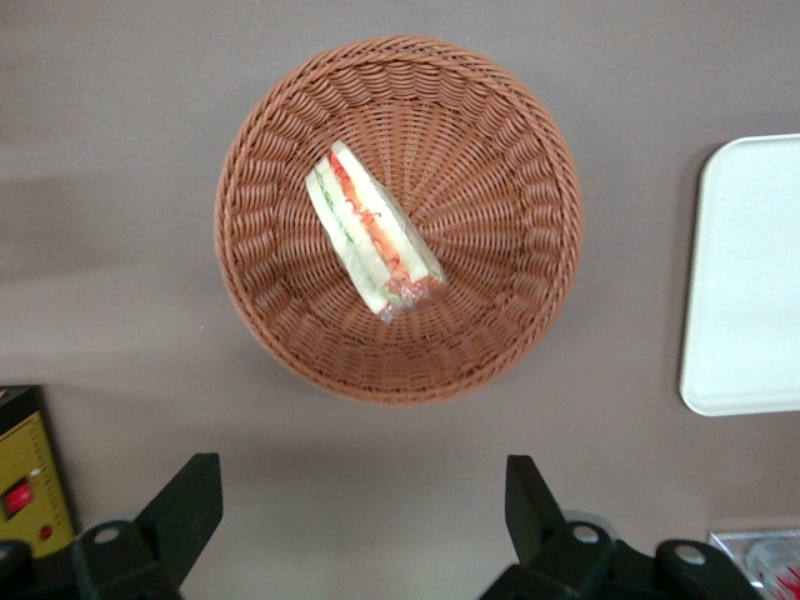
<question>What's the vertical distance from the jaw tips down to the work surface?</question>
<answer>299 mm</answer>
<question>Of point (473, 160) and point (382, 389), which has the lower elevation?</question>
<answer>point (473, 160)</answer>
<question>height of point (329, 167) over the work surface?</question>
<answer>43 mm</answer>
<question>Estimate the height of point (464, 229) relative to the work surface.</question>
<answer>16 mm</answer>
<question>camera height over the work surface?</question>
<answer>441 mm</answer>
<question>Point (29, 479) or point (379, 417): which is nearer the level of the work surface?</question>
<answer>point (379, 417)</answer>
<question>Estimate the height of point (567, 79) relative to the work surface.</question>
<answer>0 mm</answer>
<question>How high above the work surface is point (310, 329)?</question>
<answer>23 mm</answer>
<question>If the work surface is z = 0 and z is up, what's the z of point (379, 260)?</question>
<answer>117 mm</answer>
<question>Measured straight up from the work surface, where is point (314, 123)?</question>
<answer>17 mm</answer>
